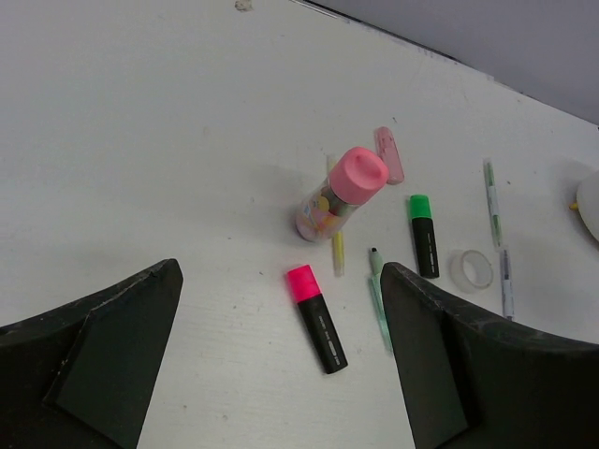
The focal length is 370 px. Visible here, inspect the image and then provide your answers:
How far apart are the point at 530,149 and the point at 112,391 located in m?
0.703

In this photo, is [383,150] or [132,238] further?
[383,150]

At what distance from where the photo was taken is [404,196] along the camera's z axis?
0.472 m

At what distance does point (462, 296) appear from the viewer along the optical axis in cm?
44.1

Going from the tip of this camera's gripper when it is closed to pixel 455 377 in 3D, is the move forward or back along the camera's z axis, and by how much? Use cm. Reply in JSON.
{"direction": "back", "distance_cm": 6.7}

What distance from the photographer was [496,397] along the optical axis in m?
0.066

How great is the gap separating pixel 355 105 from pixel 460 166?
0.180 metres

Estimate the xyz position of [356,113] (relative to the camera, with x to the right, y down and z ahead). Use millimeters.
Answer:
(87, -156, 502)

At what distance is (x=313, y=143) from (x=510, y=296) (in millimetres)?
318

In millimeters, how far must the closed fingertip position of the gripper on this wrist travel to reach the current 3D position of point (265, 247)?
232

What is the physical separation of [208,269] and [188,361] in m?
0.084

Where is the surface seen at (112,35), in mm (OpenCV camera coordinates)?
(-207, -223, 419)

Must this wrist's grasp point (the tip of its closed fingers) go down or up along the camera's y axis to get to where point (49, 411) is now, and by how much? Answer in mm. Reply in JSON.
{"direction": "down", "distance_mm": 20}

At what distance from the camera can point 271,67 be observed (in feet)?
1.585

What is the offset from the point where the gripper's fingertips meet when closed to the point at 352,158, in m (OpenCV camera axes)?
(0.054, -0.073, 0.146)

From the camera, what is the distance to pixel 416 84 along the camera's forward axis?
0.574 metres

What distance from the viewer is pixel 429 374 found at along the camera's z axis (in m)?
0.098

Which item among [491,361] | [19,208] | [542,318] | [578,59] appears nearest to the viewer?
[491,361]

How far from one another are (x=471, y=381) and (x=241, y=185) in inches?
13.61

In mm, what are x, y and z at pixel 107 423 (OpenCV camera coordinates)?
(-48, 51, 94)

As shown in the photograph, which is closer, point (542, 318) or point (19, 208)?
point (19, 208)

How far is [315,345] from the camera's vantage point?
0.350 m

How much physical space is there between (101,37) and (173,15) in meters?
0.099

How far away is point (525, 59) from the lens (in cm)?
65.3

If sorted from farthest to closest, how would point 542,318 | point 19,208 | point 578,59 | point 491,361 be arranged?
point 578,59 → point 542,318 → point 19,208 → point 491,361

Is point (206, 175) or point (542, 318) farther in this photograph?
point (542, 318)

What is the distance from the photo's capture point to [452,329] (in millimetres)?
84
